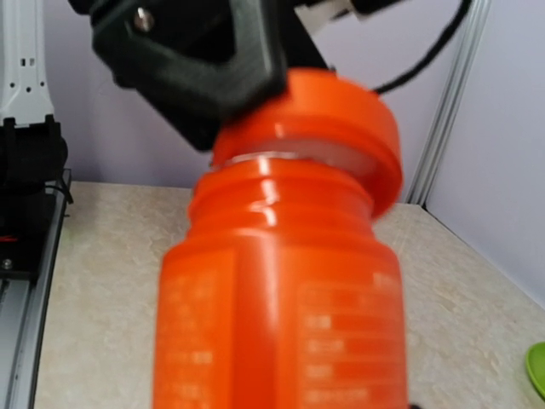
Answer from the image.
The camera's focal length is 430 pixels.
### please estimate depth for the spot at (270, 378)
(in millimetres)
61

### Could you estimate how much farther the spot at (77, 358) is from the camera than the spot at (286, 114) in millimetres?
269

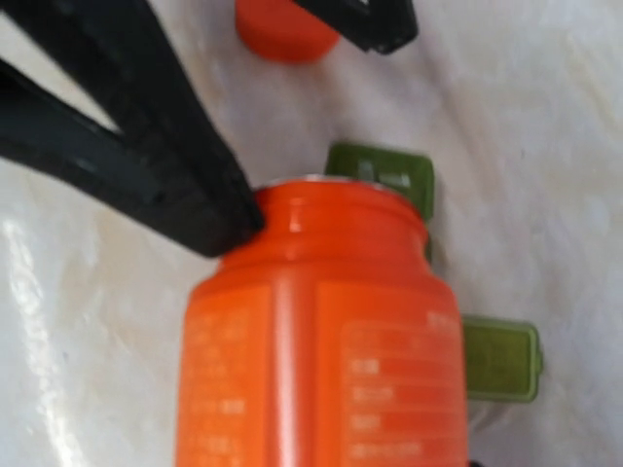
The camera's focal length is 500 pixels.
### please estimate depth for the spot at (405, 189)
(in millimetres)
178

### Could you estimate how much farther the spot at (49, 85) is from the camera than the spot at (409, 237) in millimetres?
120

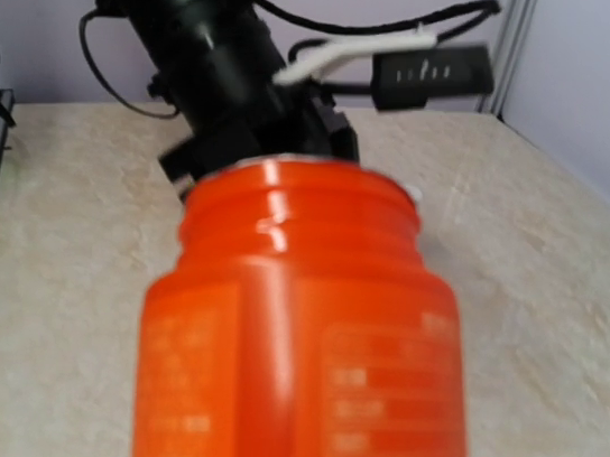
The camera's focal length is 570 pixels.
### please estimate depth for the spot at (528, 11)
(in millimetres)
845

